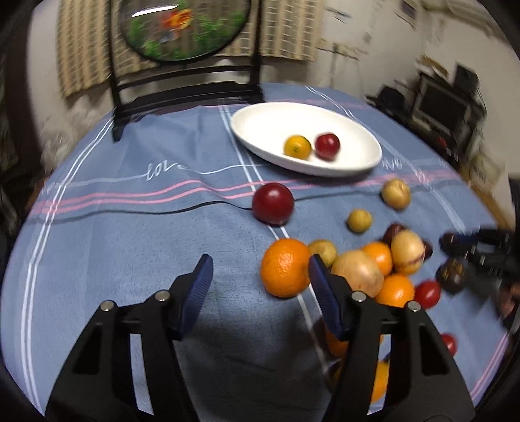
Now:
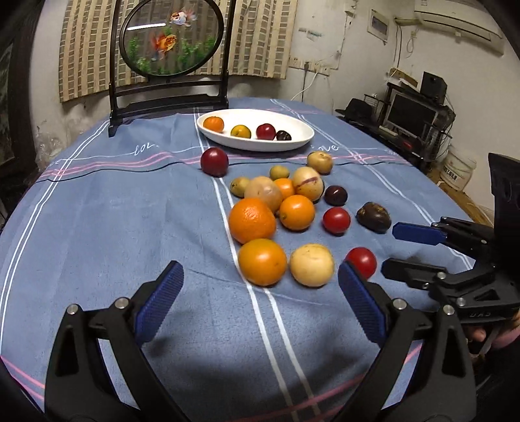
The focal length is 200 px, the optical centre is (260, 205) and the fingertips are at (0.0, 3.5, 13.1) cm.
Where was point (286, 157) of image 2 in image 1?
[355, 183]
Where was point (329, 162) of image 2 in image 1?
[408, 197]
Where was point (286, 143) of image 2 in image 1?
[358, 168]
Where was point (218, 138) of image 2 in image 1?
[266, 155]
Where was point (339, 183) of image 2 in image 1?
[413, 222]
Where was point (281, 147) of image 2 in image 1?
[351, 172]
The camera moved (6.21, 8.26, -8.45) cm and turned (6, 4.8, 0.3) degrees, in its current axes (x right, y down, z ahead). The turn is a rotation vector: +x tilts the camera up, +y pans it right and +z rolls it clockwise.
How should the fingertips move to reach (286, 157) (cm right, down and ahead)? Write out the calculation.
Same point in image 1: (355, 183)
Lens distortion: too large to triangulate
Depth by eye ≈ 35.2 cm
Right of the camera ≈ 4.8 cm
Down from the camera ≈ -8.7 cm
From the fingertips = (right, down, depth) - fingertips = (4.8, -8.7, 35.2) - (0.0, 3.5, 13.1) = (4.8, -12.2, 22.1) cm
Between the fingers? no
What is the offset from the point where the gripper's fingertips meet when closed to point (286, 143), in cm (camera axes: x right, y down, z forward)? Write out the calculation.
Same point in image 1: (358, 168)
Lens distortion: too large to triangulate
Depth by eye ≈ 32.7 cm
Right of the camera ≈ 4.5 cm
Down from the camera ≈ -10.5 cm
From the fingertips = (right, down, depth) - fingertips = (4.5, -10.5, 32.7) - (0.0, 3.5, 13.1) = (4.5, -14.0, 19.6) cm
Between the fingers? no
